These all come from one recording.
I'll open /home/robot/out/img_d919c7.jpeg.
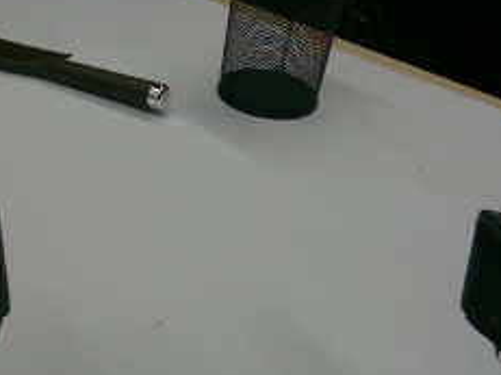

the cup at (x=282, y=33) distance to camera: 333 mm
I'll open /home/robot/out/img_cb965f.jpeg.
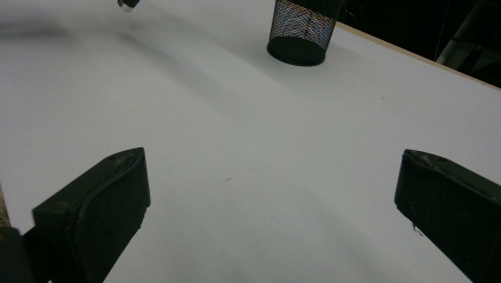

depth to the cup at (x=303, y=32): 311 mm
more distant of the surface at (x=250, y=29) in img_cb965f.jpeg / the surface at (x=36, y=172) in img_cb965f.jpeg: the surface at (x=250, y=29) in img_cb965f.jpeg
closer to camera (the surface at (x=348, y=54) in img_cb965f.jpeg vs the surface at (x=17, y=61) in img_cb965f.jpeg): the surface at (x=17, y=61) in img_cb965f.jpeg
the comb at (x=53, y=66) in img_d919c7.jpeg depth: 355 mm
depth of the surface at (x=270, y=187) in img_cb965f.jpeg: 184 mm
